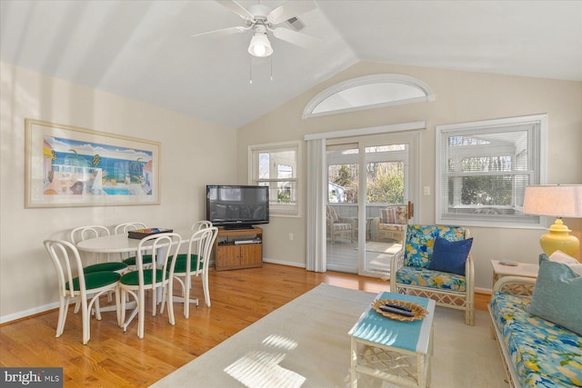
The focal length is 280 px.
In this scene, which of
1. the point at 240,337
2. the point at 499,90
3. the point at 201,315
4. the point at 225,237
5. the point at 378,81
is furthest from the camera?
the point at 225,237

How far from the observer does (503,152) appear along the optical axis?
3523mm

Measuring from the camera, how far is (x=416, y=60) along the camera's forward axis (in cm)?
379

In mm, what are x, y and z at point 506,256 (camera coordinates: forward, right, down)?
(3475, 2675, 777)

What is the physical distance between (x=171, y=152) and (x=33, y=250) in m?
2.09

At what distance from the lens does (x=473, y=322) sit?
2.73 meters

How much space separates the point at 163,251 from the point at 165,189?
1.47m

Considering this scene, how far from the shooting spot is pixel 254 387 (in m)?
1.85

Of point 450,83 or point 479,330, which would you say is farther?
point 450,83

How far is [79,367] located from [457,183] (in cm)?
441

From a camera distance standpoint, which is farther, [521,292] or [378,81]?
[378,81]

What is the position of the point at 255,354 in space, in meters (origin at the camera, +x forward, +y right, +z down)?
(2.22, -0.28, 1.27)

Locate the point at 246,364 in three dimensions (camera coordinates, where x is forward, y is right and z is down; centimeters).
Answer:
(209, -33, 127)

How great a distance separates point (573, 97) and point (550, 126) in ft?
1.17

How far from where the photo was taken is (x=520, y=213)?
11.3 ft

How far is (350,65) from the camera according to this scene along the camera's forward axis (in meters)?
4.49

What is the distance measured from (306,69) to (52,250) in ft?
12.2

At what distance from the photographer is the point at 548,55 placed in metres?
2.79

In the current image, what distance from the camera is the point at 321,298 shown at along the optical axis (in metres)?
3.43

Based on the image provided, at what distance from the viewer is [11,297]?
9.25 feet

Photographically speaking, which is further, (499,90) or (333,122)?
(333,122)

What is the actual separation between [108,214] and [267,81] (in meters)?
2.90

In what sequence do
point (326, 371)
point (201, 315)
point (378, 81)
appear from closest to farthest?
point (326, 371) → point (201, 315) → point (378, 81)
